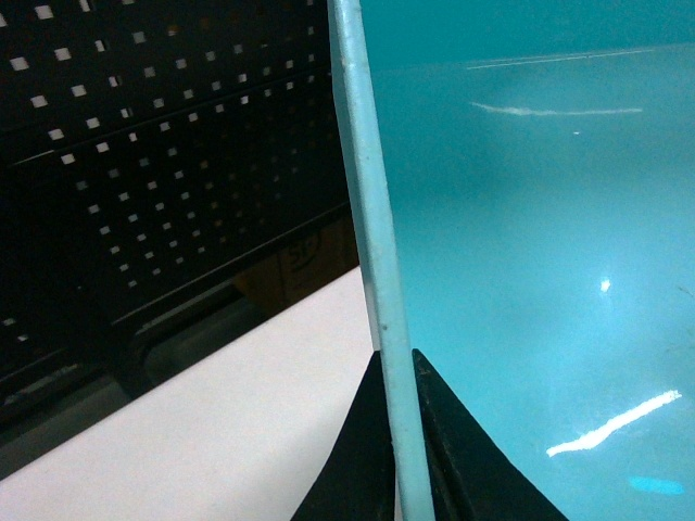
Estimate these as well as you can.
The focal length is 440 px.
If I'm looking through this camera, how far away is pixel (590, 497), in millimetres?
156

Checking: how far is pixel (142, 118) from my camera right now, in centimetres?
48.7

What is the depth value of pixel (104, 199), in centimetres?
54.2

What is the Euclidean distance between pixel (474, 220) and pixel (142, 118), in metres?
0.450

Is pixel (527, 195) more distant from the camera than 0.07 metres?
Yes.

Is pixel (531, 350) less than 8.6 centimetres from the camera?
No.

